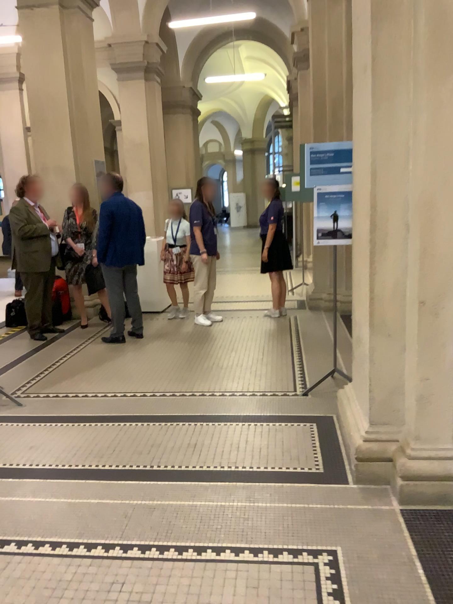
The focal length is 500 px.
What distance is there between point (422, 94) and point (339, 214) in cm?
152

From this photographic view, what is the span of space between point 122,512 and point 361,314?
151 cm

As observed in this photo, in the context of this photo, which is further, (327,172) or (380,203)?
(327,172)

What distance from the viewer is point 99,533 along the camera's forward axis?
2.21 m

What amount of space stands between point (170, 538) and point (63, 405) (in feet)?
6.06

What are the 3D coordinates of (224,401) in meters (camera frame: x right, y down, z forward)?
(-0.01, 0.77, 3.67)

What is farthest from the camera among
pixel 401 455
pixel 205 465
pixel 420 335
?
pixel 205 465

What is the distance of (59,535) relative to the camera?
7.21 ft

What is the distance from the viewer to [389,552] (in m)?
2.04

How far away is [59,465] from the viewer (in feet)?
9.38

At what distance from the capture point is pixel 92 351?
195 inches

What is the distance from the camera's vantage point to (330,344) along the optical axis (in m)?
4.86

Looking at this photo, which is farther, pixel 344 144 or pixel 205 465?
pixel 344 144

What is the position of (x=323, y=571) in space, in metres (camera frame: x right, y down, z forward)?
(0.38, 1.07, 1.95)

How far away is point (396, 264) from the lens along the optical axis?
2361 mm

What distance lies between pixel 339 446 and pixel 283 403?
764mm

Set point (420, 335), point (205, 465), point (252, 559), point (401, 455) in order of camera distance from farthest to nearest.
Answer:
point (205, 465)
point (401, 455)
point (420, 335)
point (252, 559)

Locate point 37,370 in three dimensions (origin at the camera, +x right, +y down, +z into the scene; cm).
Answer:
(-166, 66, 445)

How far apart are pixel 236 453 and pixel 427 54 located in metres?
2.23

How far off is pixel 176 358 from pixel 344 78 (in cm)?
276

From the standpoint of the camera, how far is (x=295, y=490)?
2512mm

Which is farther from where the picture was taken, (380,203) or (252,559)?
(380,203)

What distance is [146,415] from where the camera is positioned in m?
3.52
